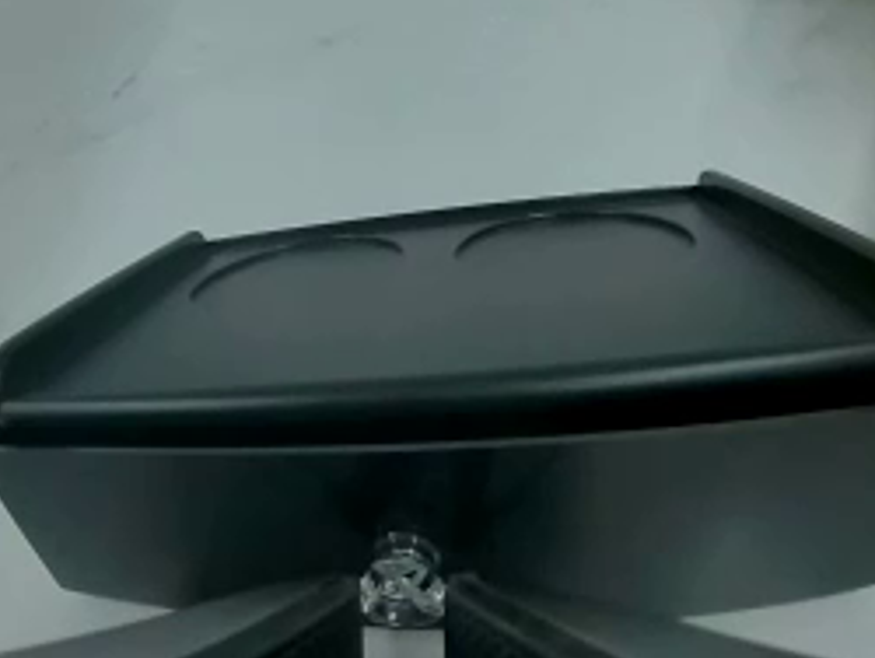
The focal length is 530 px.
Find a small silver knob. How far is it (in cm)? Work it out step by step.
Pixel: (400, 579)
Opposite edges: (402, 533), (402, 628)
Size in the image = 628 − 533 = 95 px
True size ≈ 1.8 cm
Distance from the camera = focal length × true size ÷ size in the image = 530 × 1.8 ÷ 95 = 10.0 cm
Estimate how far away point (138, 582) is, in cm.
12.8
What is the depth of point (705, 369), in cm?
9.2
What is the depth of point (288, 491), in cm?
10.1
